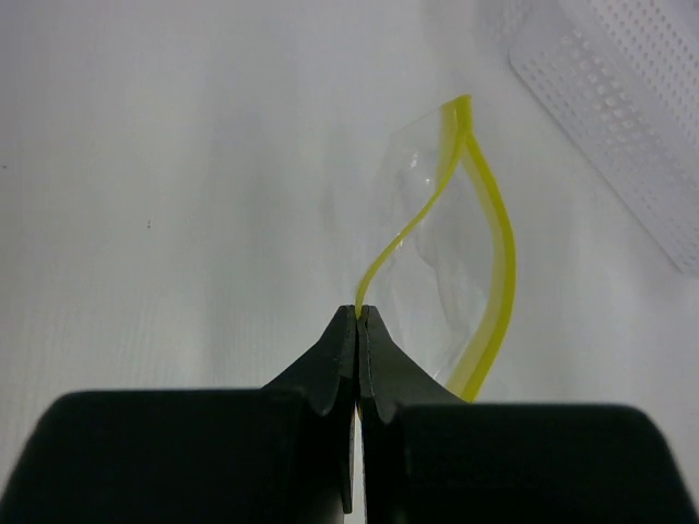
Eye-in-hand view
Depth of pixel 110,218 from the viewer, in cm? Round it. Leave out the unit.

27

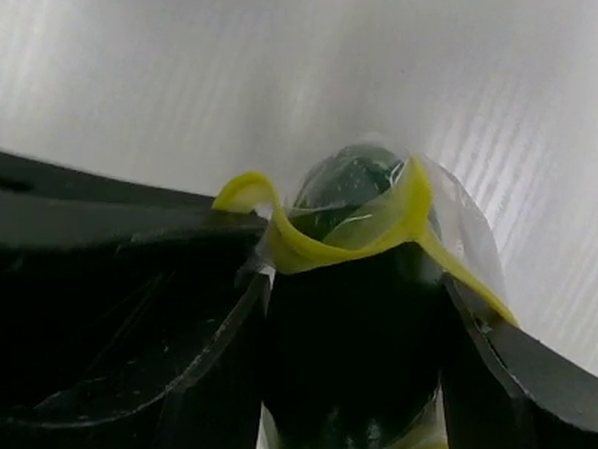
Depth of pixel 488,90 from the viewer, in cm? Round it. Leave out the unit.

19

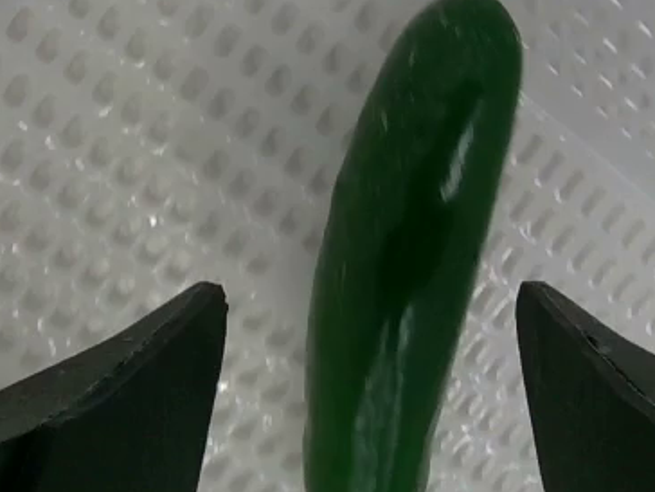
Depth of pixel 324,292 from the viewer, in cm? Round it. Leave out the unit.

18

